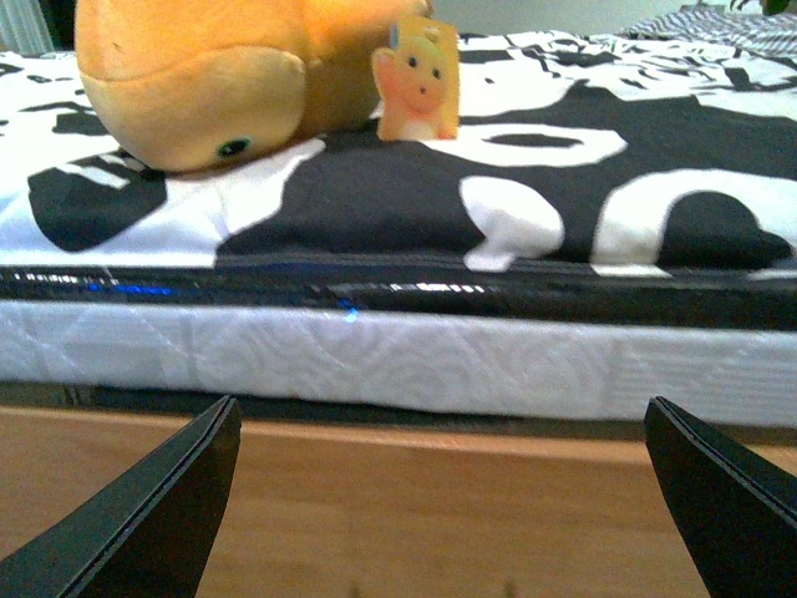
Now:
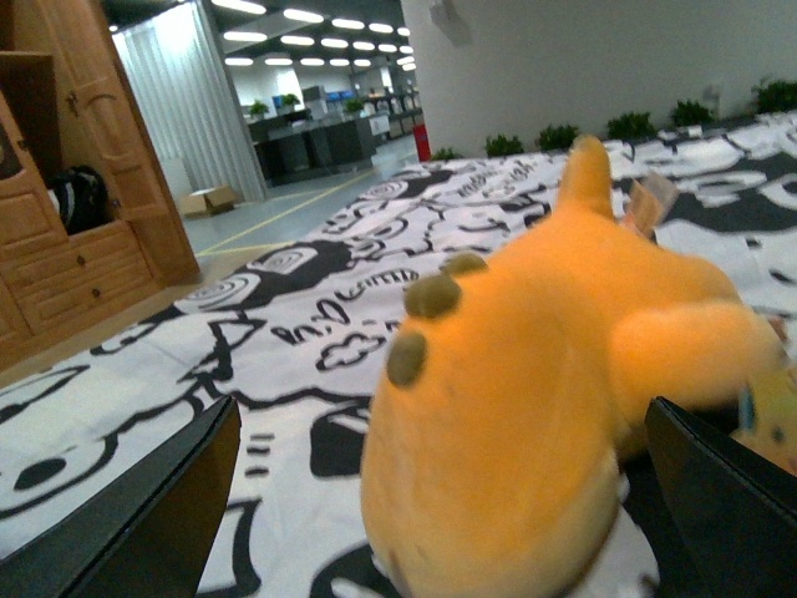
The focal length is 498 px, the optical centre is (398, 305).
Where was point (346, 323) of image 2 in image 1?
hidden
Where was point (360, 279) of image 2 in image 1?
hidden
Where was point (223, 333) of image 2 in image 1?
out of view
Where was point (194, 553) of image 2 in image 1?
on the gripper
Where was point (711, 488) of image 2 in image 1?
on the gripper
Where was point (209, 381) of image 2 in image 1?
out of view
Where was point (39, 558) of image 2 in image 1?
on the gripper
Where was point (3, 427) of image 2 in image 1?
out of view
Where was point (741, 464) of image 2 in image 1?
on the gripper
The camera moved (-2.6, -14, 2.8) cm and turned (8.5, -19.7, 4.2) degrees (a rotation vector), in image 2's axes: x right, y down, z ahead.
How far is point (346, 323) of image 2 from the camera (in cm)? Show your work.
Match in image 1: hidden, so can't triangulate
Estimated depth ≈ 51.0 cm
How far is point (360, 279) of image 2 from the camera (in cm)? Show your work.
Match in image 1: hidden, so can't triangulate
Estimated depth ≈ 64.0 cm
